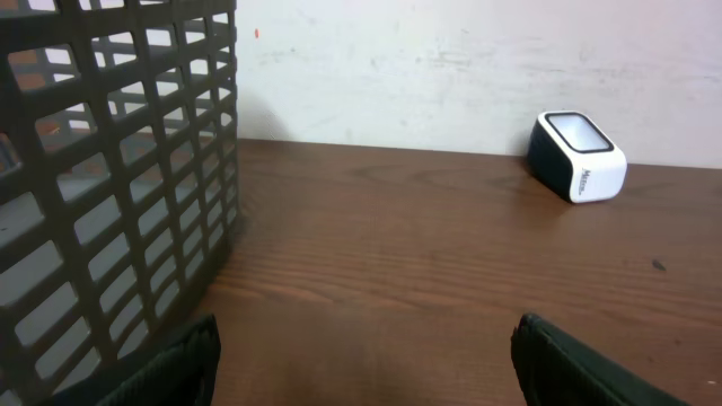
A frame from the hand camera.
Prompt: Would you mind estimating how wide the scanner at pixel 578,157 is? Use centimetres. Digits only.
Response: 14.4

